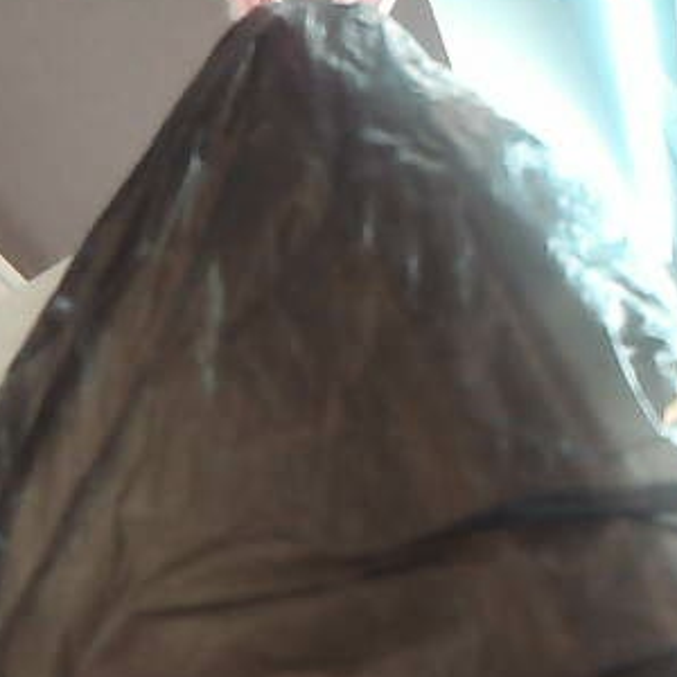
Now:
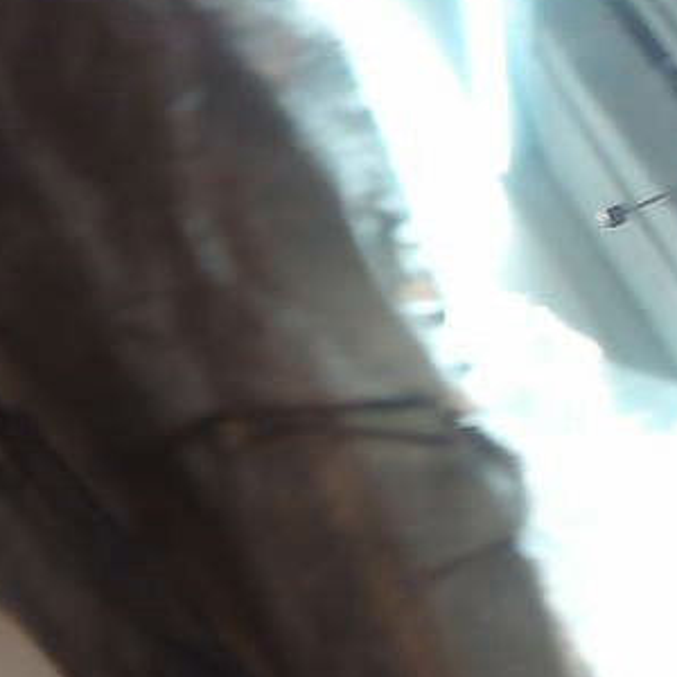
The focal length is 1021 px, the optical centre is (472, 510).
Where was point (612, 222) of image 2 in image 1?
out of view
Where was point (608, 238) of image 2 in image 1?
out of view
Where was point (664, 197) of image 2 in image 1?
out of view
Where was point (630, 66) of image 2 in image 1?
out of view
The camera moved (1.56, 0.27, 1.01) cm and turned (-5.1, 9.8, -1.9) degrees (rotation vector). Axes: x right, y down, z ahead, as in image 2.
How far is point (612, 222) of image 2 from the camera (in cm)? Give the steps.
In image 1: out of view, so can't triangulate
Depth by eye ≈ 500.2 cm
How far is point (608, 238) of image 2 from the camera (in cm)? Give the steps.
In image 1: out of view, so can't triangulate
Depth by eye ≈ 549.7 cm
